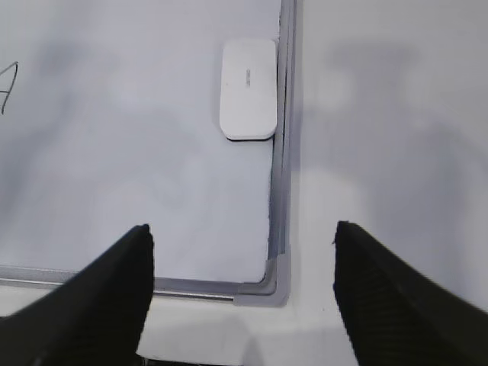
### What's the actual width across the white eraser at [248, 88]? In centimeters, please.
roughly 5.9 centimeters

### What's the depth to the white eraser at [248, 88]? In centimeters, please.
roughly 40.2 centimeters

